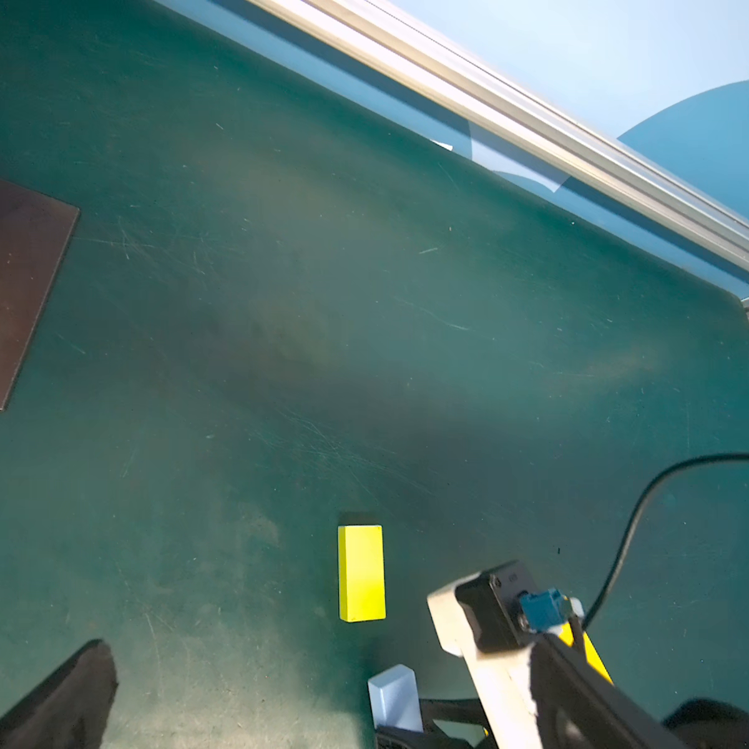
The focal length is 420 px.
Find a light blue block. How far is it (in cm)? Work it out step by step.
Pixel: (392, 688)
Edge pixels: (371, 704), (418, 697)
Size in pixels = sqrt((418 - 371)^2 + (704 - 697)^2) = 48 px
Real size ≈ 3.1 cm
Distance = focal length * real size / size in pixels = 420 * 3.1 / 48 = 27.1 cm
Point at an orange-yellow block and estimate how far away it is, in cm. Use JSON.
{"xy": [359, 539], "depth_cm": 29.2}
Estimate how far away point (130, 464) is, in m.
0.264
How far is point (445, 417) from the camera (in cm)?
35.9
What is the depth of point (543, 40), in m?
0.362
